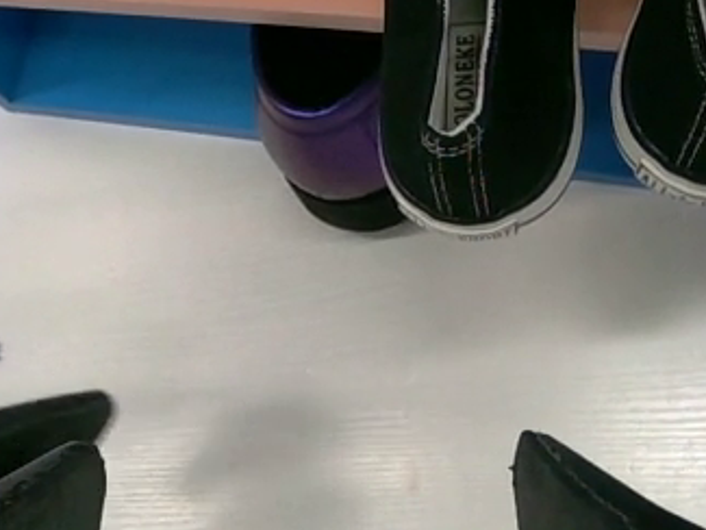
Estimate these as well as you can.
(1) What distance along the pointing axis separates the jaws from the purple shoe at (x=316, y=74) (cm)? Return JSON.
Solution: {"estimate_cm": 23.0}
